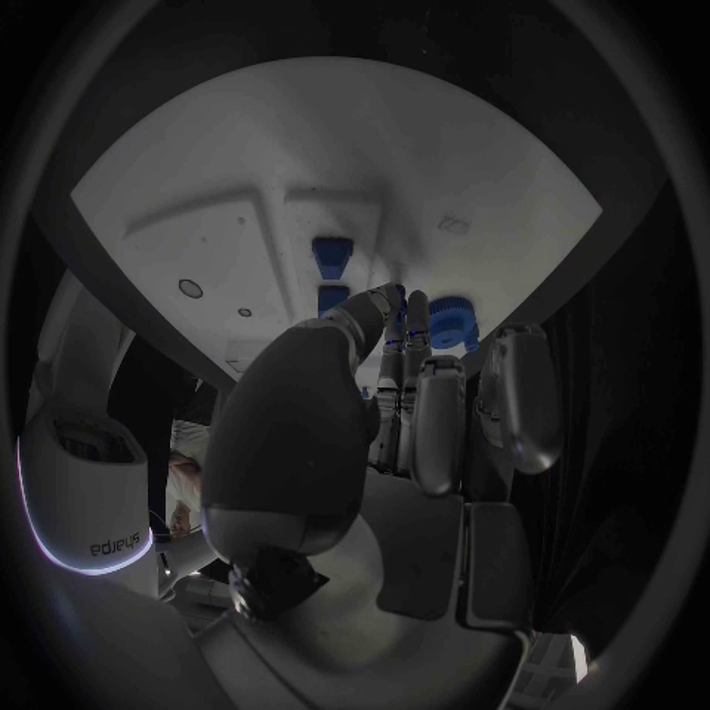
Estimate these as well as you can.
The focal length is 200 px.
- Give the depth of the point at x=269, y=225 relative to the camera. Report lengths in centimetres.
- approximately 11 centimetres
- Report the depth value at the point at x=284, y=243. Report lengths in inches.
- approximately 5 inches
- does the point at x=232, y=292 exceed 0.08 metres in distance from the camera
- yes
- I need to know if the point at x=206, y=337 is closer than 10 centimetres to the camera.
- no
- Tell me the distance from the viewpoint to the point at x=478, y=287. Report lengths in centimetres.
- approximately 15 centimetres
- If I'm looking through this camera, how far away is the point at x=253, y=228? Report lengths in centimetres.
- approximately 10 centimetres
